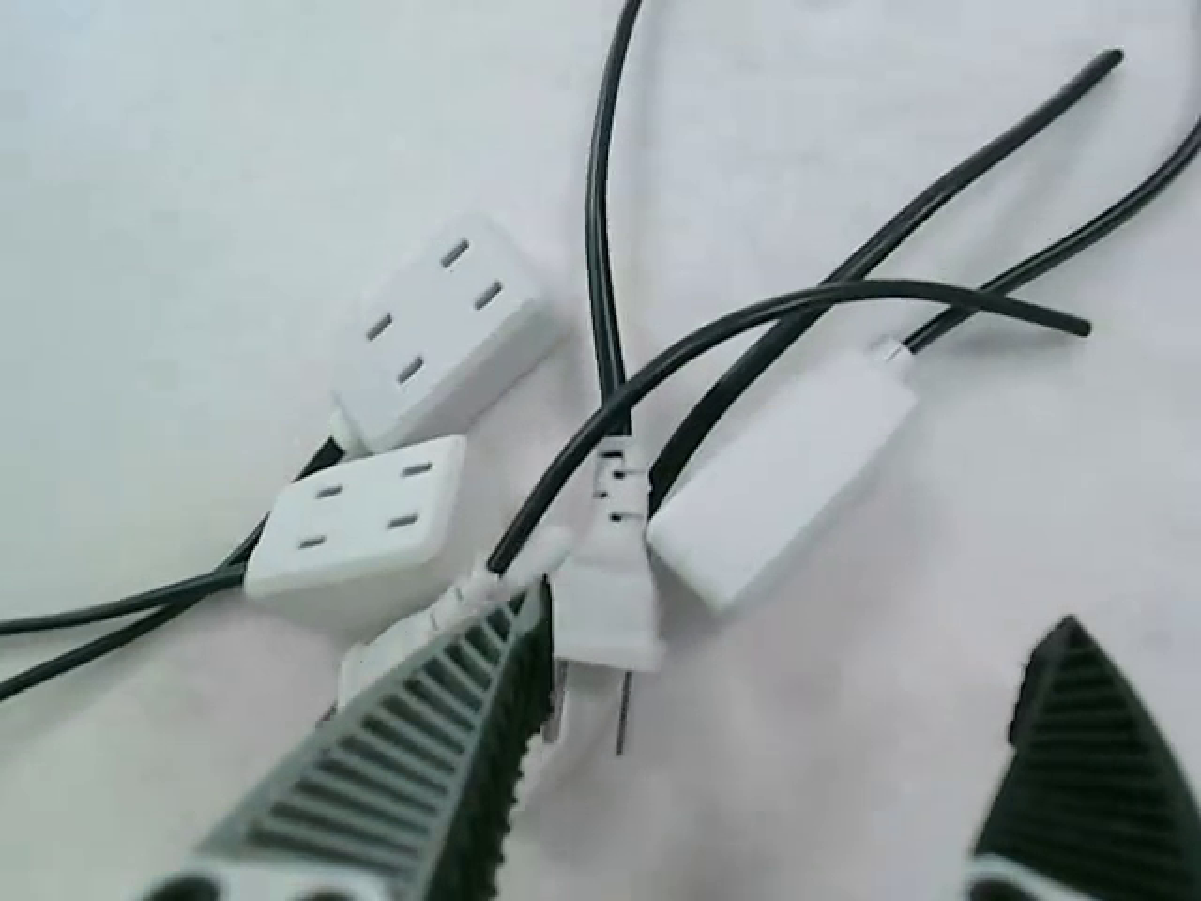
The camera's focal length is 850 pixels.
gripper opening for the longer white block near (777, 479) (cm):
2.0
est. length of the longer white block near (777, 479) (cm):
6.0
direct distance the loose white two-prong plug near (612, 592)–the longer white block near (777, 479) (cm):
3.5
